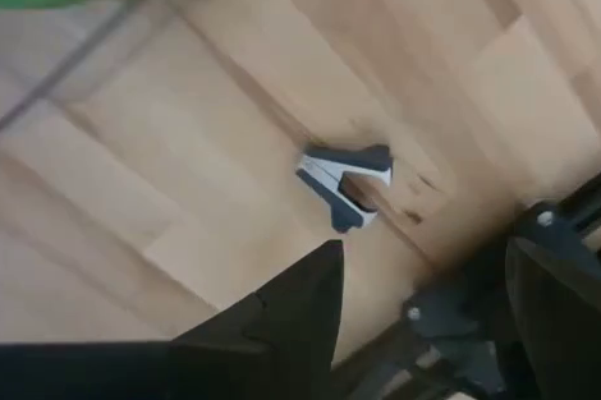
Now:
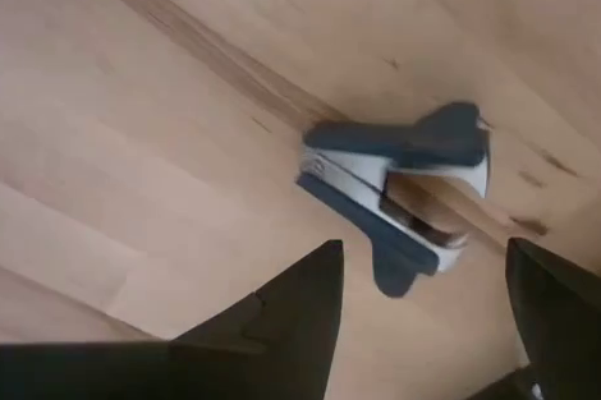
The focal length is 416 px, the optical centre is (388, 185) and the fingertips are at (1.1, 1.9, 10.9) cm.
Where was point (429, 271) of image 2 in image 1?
[358, 225]
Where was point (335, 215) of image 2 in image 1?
[313, 193]
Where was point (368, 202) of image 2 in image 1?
[332, 188]
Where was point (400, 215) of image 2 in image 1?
[347, 197]
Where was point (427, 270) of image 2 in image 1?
[357, 225]
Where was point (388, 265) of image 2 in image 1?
[338, 219]
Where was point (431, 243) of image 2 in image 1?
[361, 210]
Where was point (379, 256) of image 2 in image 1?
[334, 214]
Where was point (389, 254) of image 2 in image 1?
[339, 214]
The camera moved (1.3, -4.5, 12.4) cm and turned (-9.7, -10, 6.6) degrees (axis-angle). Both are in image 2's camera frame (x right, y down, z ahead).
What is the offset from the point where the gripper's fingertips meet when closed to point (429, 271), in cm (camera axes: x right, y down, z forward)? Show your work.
In image 1: (358, 225)
Lens distortion: small
With the camera's turn undone = (358, 225) rotated by (9.7, 10, -6.6) degrees = (432, 153)
Shift in y = 153 − 271 = -118 px
Pixels from centre = 153 − 185 = -32 px
Depth = (focal length × move down − pixels from centre × move ahead) ÷ shift = (416 × (-4.5) − (-32) × 12.4) ÷ (-118) = (-1872 − (-396.8)) ÷ (-118) = -1475.2 ÷ (-118) = 12.5 cm
Right of the camera = (x − centre x) × depth ÷ focal length = (429 − 388) × 12.5 ÷ 416 = 1.2 cm
Down from the camera = (y − centre y) × depth ÷ focal length = (271 − 185) × 12.5 ÷ 416 = 2.6 cm
Offset = (right, down, depth) − fingertips = (1.2, 2.6, 12.5) − (1.1, 1.9, 10.9) = (0.1, 0.7, 1.6) cm
Between the fingers? maybe
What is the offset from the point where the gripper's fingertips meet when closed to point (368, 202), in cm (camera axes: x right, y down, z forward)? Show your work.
In image 1: (332, 188)
Lens distortion: small
With the camera's turn undone = (332, 188) rotated by (9.7, 10, -6.6) degrees = (401, 120)
Shift in y = 120 − 202 = -82 px
Pixels from centre = 120 − 185 = -65 px
Depth = (focal length × move down − pixels from centre × move ahead) ÷ shift = (416 × (-4.5) − (-65) × 12.4) ÷ (-82) = (-1872 − (-806)) ÷ (-82) = -1066 ÷ (-82) = 13.0 cm
Right of the camera = (x − centre x) × depth ÷ focal length = (368 − 388) × 13.0 ÷ 416 = -0.6 cm
Down from the camera = (y − centre y) × depth ÷ focal length = (202 − 185) × 13.0 ÷ 416 = 0.5 cm
Offset = (right, down, depth) − fingertips = (-0.6, 0.5, 13.0) − (1.1, 1.9, 10.9) = (-1.7, -1.4, 2.1) cm
Between the fingers? no
